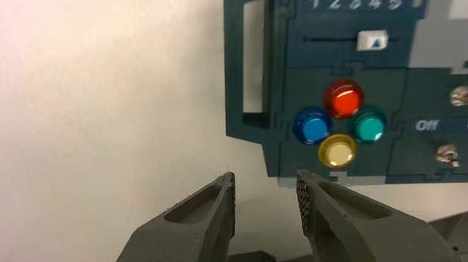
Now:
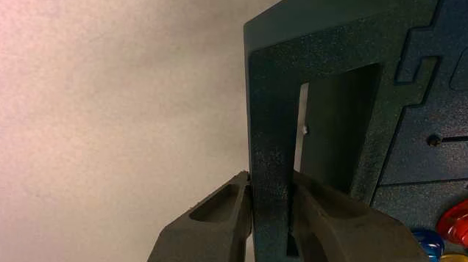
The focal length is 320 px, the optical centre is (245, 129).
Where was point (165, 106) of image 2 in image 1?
[180, 66]
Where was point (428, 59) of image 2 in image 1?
out of view
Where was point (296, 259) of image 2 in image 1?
[248, 127]
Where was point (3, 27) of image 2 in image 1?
[103, 11]
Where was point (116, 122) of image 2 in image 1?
[150, 75]
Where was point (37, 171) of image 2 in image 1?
[92, 110]
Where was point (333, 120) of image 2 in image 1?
[266, 47]
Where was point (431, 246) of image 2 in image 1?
[321, 116]
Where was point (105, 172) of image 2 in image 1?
[135, 114]
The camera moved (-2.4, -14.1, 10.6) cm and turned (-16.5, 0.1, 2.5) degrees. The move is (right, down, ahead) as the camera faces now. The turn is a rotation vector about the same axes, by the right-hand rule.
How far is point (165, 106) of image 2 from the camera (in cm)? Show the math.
Same point in image 1: (180, 66)
Lens distortion: small
With the camera's turn undone = (180, 66) rotated by (16.5, -0.1, -2.5) degrees = (167, -35)
Disparity in y = -35 - 106 = -141 px
Pixels from centre = -35 - 129 = -164 px
Depth = (focal length · move down - pixels from centre · move ahead) / disparity = (320 · (-14.1) - (-164) · 10.6) / (-141) = (-4512 - (-1738.4)) / (-141) = -2773.6 / (-141) = 19.7 cm
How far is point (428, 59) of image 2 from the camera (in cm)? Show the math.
Same point in image 1: out of view, so can't triangulate
Estimated depth ≈ 8.7 cm
